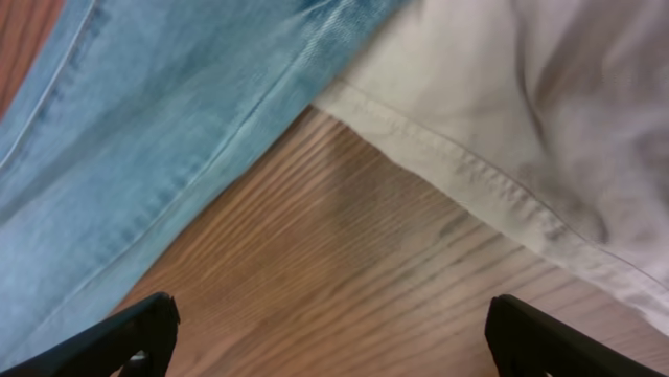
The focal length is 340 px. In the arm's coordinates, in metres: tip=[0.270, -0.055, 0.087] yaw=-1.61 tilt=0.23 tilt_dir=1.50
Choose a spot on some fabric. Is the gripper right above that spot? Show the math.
Fabric: at (505, 93)
Spot straight below the gripper: (373, 181)
Gap right in the picture ≈ 0.054 m
Gap up in the picture ≈ 0.048 m
Picture right, in the arm's axes = (cos(yaw), sin(yaw)) = (cos(-1.61), sin(-1.61)) = (-0.039, -0.999)
Picture up, in the arm's axes = (-sin(yaw), cos(yaw)) = (0.999, -0.039)
Move = gap right × picture right + gap up × picture up = 0.054 × (-0.039, -0.999) + 0.048 × (0.999, -0.039) = (0.046, -0.056) m
Goal = tip + move = (0.270, -0.055) + (0.046, -0.056) = (0.316, -0.111) m
Length of the move = √(0.046² + (-0.056)²) = 0.072 m
Lined up (within 0.02 m)? 0.072 ≥ 0.02, so no
